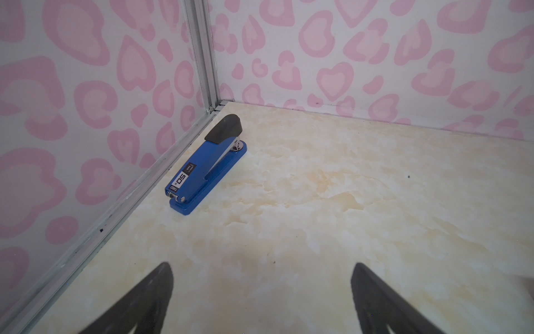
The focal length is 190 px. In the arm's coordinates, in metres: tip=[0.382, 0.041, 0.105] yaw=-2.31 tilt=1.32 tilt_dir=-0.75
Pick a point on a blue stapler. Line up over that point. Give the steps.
Blue stapler: at (219, 152)
Where the gripper would land: (259, 323)
Offset right in the picture ≈ -0.058 m
Offset up in the picture ≈ 0.178 m
Picture right, in the arm's axes = (cos(yaw), sin(yaw)) = (cos(-2.31), sin(-2.31)) = (-0.674, -0.739)
Picture up, in the arm's axes = (-sin(yaw), cos(yaw)) = (0.739, -0.674)
Move = offset right × picture right + offset up × picture up = -0.058 × (-0.674, -0.739) + 0.178 × (0.739, -0.674) = (0.171, -0.077) m
New position = tip + move = (0.382, 0.041) + (0.171, -0.077) = (0.553, -0.036) m
Distance to move = √(0.171² + (-0.077)²) = 0.188 m
Lined up before the move (within 0.02 m)? 0.188 ≥ 0.02, so no
